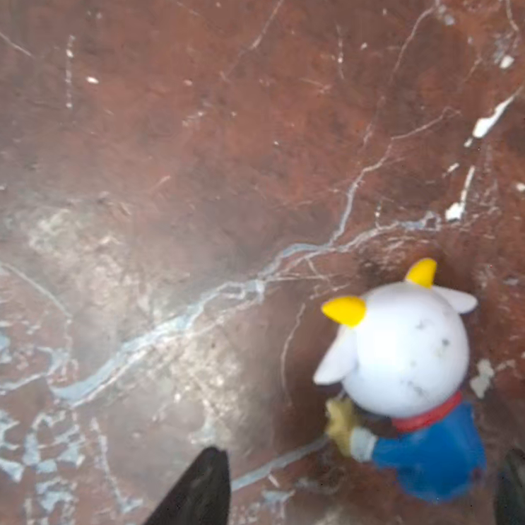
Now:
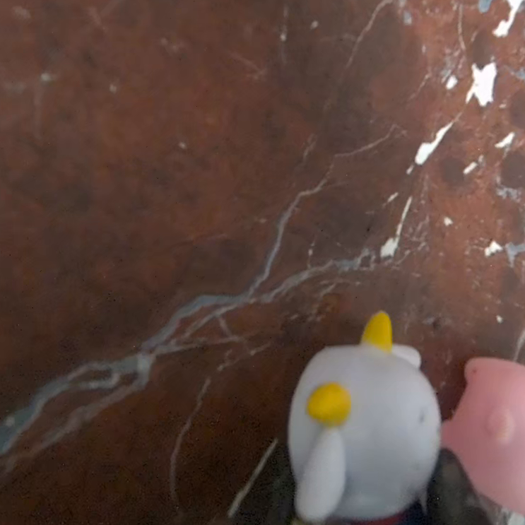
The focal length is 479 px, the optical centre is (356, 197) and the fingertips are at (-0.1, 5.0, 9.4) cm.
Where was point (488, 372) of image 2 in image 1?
out of view
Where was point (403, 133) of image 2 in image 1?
[457, 112]
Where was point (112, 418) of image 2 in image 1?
[243, 320]
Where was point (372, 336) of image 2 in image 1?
[413, 276]
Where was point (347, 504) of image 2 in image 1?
[355, 384]
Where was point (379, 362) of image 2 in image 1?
[406, 290]
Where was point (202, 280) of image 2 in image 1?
[294, 232]
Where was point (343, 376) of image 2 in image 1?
[375, 294]
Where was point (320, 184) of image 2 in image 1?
[380, 161]
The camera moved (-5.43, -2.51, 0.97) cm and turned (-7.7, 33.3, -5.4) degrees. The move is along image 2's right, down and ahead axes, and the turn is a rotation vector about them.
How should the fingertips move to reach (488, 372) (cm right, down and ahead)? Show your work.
Same point in image 1: out of view, so can't triangulate
Estimated depth: about 11.9 cm
Right of the camera: about 3.3 cm
Down from the camera: about 4.1 cm
Offset = (right, down, depth) - fingertips = (3.3, 4.1, 11.9) - (-0.1, 5.0, 9.4) = (3.4, -0.9, 2.5) cm
Is that point where the fingertips would close? no
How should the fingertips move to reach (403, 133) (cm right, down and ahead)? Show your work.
Same point in image 1: (457, 112)
Lens distortion: small
Corrected for the turn = (457, 112) rotated by (7.7, -33.3, 5.4) degrees = (179, 33)
Disparity in x = 179 - 403 = -224 px
Pixels from centre = 179 - 356 = -177 px
Depth = (focal length * move right - pixels from centre * move ahead) / disparity = (479 * (-5.43) - (-177) * 0.97) / (-224) = (-2600.97 - (-171.69)) / (-224) = -2429.28 / (-224) = 10.8 cm
Right of the camera = (x - centre x) * depth / focal length = (403 - 356) * 10.8 / 479 = 1.1 cm
Down from the camera = (y - centre y) * depth / focal length = (133 - 197) * 10.8 / 479 = -1.4 cm
Offset = (right, down, depth) - fingertips = (1.1, -1.4, 10.8) - (-0.1, 5.0, 9.4) = (1.2, -6.4, 1.4) cm
Is that point where the fingertips would close? no
